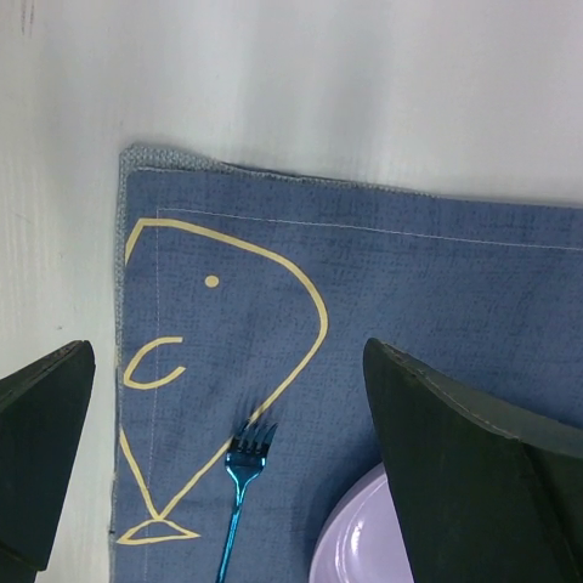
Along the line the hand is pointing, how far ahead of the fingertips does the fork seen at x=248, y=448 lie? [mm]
26 mm
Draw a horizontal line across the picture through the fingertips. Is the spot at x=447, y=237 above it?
yes
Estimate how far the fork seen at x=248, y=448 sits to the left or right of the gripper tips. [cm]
1.3 cm right
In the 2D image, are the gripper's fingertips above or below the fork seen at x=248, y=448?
above
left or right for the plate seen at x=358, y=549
right
